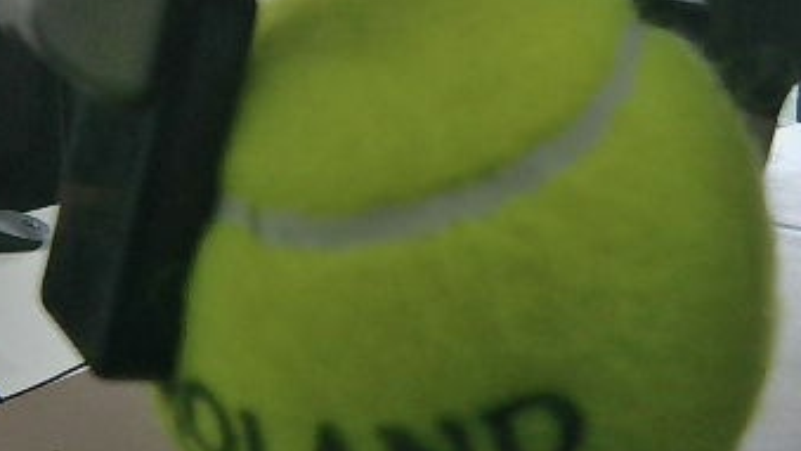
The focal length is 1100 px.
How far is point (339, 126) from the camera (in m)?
0.135
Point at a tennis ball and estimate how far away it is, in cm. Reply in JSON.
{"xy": [473, 353], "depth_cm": 12.9}
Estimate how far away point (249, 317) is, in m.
0.136
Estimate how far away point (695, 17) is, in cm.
20.3
